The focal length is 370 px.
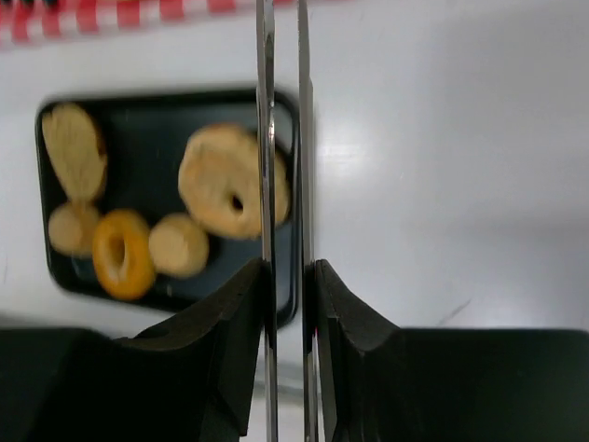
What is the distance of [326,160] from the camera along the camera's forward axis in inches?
13.40

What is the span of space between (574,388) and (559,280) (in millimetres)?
318

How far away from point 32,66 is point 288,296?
0.432 metres

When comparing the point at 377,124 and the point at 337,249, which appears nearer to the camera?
the point at 377,124

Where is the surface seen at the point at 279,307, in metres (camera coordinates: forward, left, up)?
(0.380, 0.016, -0.089)

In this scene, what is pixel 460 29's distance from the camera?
0.932 feet

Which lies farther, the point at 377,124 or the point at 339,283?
the point at 377,124

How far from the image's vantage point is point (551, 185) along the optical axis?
0.277 m

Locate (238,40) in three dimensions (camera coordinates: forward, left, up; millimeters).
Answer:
(355, 55, 176)

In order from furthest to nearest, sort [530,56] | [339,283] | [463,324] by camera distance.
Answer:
1. [463,324]
2. [530,56]
3. [339,283]

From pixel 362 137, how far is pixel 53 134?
1.188 feet

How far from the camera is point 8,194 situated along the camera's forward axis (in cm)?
51.5

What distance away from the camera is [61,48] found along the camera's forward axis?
0.440m

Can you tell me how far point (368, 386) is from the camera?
47 millimetres

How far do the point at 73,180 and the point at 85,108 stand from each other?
0.277 feet

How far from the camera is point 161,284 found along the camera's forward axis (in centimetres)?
43.5

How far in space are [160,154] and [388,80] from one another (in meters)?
0.253

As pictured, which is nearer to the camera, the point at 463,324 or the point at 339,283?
the point at 339,283

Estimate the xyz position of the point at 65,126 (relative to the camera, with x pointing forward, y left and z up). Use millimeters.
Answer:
(423, 264, 109)

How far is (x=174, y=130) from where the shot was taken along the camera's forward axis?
398 millimetres

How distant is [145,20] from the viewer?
1.237 ft

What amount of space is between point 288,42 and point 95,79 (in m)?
0.244

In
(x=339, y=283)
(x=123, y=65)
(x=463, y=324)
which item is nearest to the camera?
(x=339, y=283)
